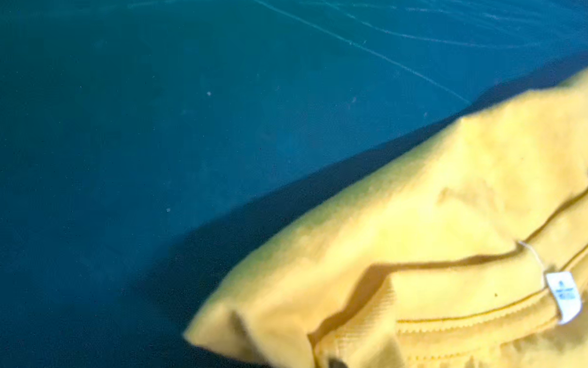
Depth of the point at 33,341 from the viewer? (in millimeters) Reply in plain English. -> Looks like 84 millimeters.
Checking: how far is the point at 342,204 from my camera right now? (in millimeters) Reply in plain English. -> Approximately 102 millimeters.
Could you work out the distance between the point at 221,245 and the point at 98,118? (in millimeters) Reply in plain English. -> The distance is about 47 millimeters.
Estimate how far from the lens the point at 221,245 is. (in millimeters) Reply in plain English. -> Looks like 98 millimeters.
I need to know if the point at 340,215 is closer than 140 millimeters to the camera. True or false? -> True
Estimate the camera's range to the point at 98,118. (in millimeters) Reply in plain English. -> 94 millimeters from the camera.
How far off is the point at 256,172 from whoever took this picture? (in millimeters) Reply in plain English. -> 104 millimeters.
i need the depth for the point at 306,213
(in millimeters) Reply in plain English. -> 103 millimeters.
